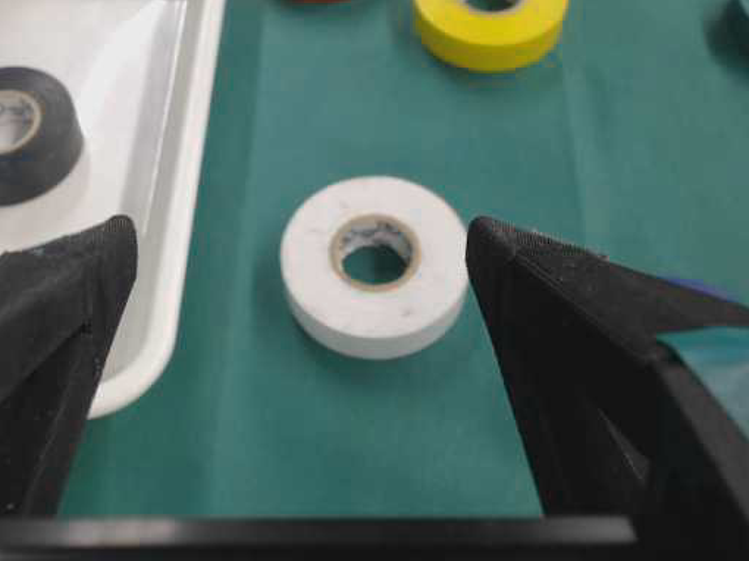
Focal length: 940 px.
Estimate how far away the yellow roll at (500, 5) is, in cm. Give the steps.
True size ≈ 7.3 cm
Edges: (414, 5), (567, 5)
Apparent size = 567 - 414 = 153 px
Depth = focal length × true size / apparent size = 940 × 7.3 / 153 = 44.8 cm
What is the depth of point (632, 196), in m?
0.41
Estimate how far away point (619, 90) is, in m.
0.44
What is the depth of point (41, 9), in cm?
48.7
